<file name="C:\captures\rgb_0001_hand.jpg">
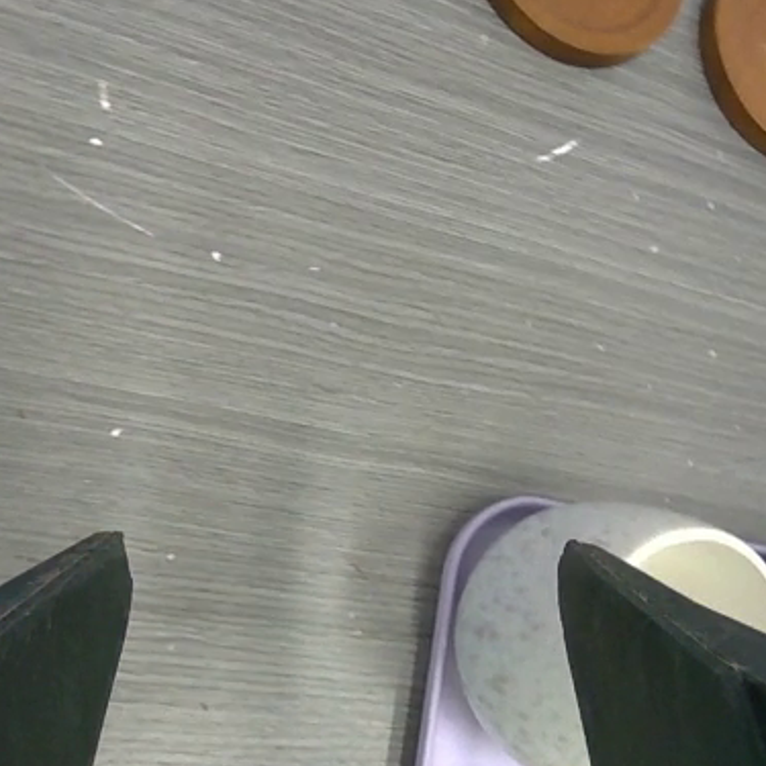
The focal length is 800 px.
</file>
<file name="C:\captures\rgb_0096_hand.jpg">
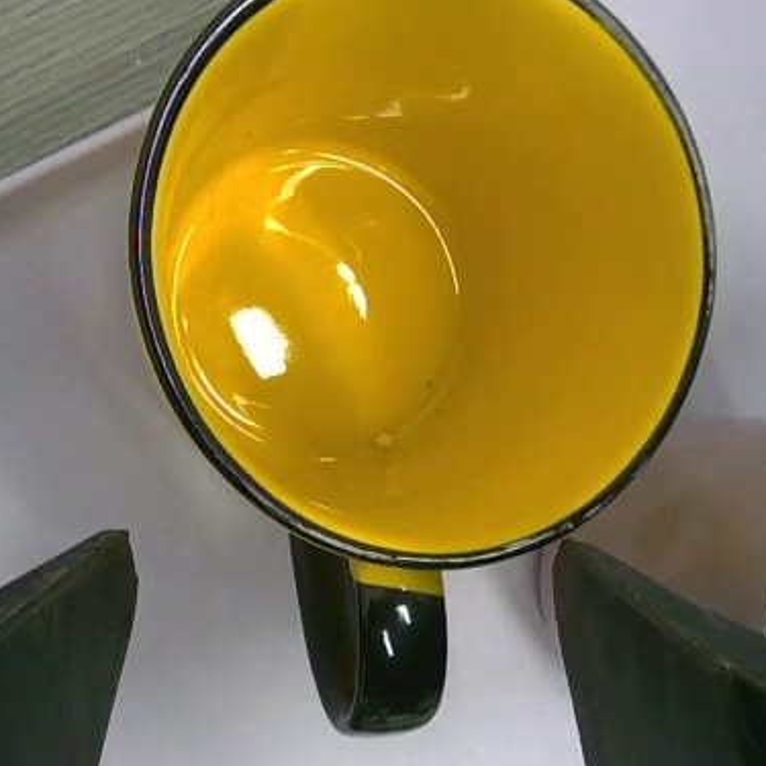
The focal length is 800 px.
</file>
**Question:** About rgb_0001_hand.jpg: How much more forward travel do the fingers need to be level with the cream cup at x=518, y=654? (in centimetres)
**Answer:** Roughly 2.5 cm.

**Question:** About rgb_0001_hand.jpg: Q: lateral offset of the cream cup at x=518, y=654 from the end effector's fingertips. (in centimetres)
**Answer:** 5.1 cm to the right.

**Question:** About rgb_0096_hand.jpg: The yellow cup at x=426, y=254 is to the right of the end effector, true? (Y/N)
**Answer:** Y.

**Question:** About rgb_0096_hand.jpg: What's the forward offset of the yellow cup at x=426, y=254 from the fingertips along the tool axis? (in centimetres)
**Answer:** Roughly 7.2 cm.

